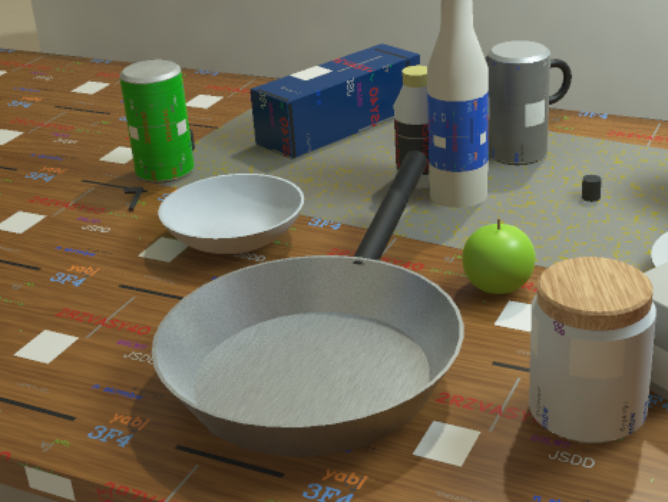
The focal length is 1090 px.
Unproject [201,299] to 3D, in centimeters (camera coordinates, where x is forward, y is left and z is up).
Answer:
(91.1, 11.0, -4.0)

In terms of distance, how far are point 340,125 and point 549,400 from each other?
1.928ft

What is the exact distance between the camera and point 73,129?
137.2 centimetres

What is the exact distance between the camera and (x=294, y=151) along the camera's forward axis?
124.5cm

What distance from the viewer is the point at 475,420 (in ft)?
2.65

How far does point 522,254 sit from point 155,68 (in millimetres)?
476

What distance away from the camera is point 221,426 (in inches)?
30.47

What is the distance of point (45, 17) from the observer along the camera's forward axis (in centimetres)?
189.9

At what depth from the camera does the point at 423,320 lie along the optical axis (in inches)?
35.20

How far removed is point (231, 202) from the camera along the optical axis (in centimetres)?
112.7

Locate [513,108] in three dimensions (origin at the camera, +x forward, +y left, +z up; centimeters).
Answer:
(116.0, -19.1, 15.2)

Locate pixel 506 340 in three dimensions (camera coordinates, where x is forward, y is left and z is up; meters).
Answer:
(0.896, -0.142, -0.074)

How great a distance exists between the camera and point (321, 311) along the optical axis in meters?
0.95

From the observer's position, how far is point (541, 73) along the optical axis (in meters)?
1.15
